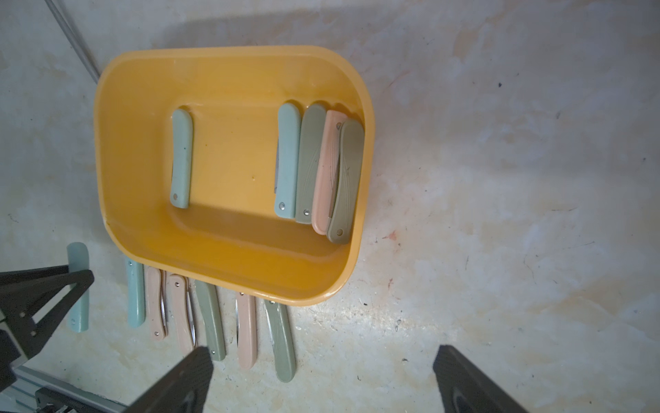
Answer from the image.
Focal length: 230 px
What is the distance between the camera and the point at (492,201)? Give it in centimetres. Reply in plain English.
Roughly 18.2 cm.
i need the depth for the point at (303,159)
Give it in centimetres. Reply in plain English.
Looks like 20.8 cm.
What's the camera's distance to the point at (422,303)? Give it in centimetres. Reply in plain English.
That's 20.8 cm.
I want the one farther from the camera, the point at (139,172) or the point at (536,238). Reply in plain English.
The point at (139,172) is more distant.
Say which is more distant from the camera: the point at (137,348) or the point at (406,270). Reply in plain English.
The point at (137,348).
